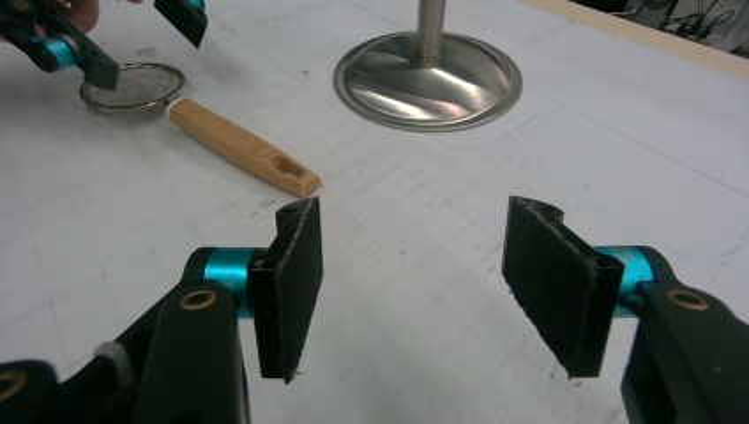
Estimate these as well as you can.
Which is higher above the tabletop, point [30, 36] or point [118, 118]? The one that's higher is point [30, 36].
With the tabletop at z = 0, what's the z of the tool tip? The fingertips are 3.0 inches off the tabletop.
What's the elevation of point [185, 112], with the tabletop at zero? Point [185, 112] is 0.8 inches above the tabletop.
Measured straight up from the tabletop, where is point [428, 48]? Measured up from the tabletop, point [428, 48] is at 0.9 inches.
